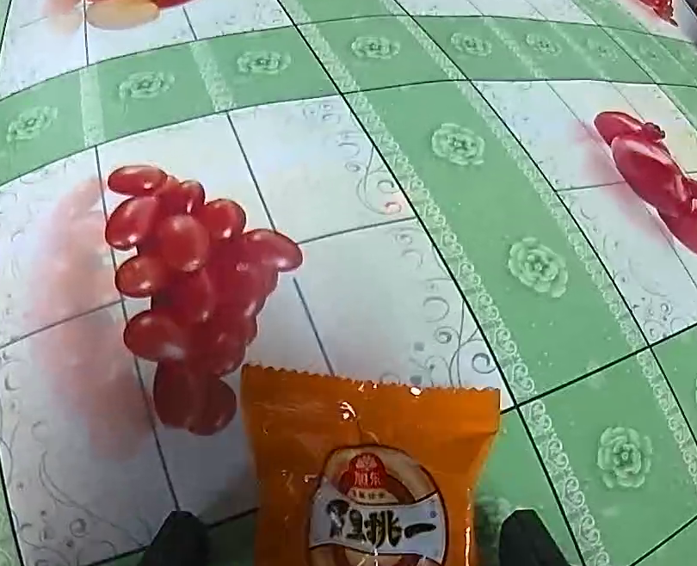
1. the depth at the spot at column 582, row 236 (centimeters)? Answer in JSON.
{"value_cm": 18.0}
2. farther from camera: the spot at column 282, row 73 than the spot at column 629, row 84? Answer in JSON.
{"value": false}
3. The spot at column 459, row 112 or the spot at column 120, row 364, farther from camera? Answer in JSON.
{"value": "spot at column 459, row 112"}
4. What's the 3D distance the spot at column 459, row 112 to the spot at column 120, row 364 (centimeters)? Answer in JSON.
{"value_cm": 15.7}
5. Check whether the distance from the camera to the spot at column 609, row 189 exceeds 50cm. Answer in JSON.
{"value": false}
6. Need depth of the spot at column 696, row 551 from the camera. (Unit: centimeters) Answer in JSON.
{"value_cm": 12.3}
7. Measure the straight-line distance from the spot at column 282, row 73 to the spot at column 696, row 551. (Unit: centimeters) Answer in JSON.
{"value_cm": 22.8}
